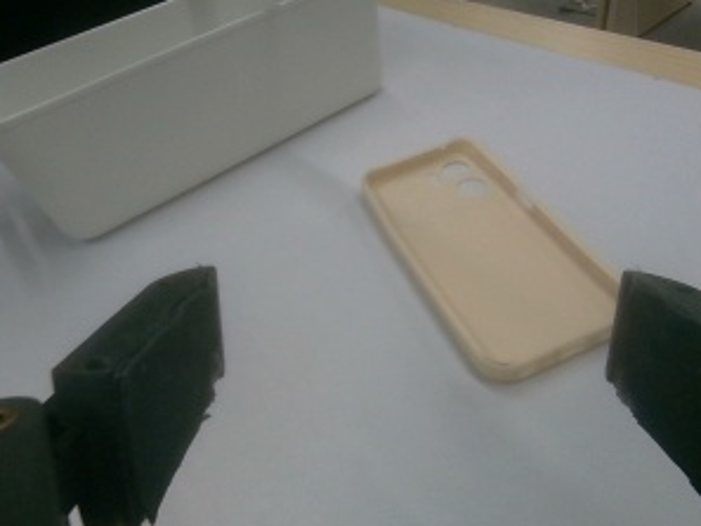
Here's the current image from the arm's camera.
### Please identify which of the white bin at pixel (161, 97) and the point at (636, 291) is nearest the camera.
point at (636, 291)

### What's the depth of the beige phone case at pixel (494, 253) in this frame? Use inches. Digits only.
10.6

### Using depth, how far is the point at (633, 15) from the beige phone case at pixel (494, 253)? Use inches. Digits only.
74.6

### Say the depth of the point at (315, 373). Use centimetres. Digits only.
23.9

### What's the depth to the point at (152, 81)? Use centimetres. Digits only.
30.3

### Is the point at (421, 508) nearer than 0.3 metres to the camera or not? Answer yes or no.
yes

